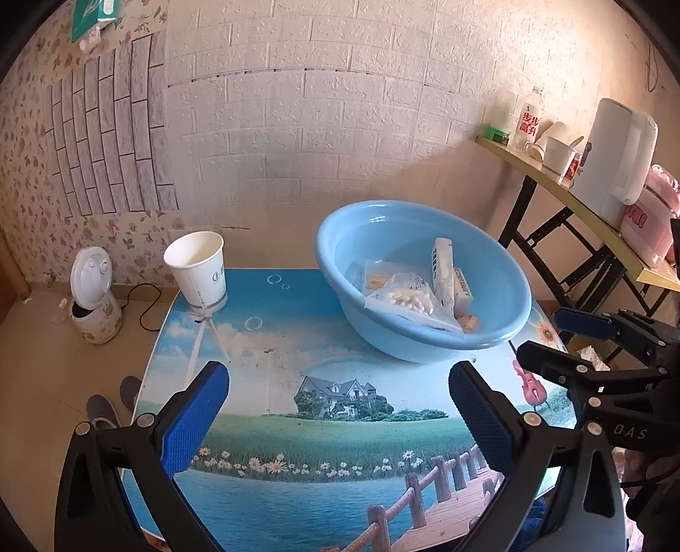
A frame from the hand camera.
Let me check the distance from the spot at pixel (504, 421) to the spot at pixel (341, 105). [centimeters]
69.6cm
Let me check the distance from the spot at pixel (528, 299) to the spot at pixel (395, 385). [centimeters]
17.3cm
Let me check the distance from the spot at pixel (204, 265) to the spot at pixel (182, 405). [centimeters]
21.2cm
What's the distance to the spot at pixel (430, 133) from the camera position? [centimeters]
61.6cm
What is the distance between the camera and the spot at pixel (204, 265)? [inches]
9.9in
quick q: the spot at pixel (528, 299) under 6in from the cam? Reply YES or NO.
NO
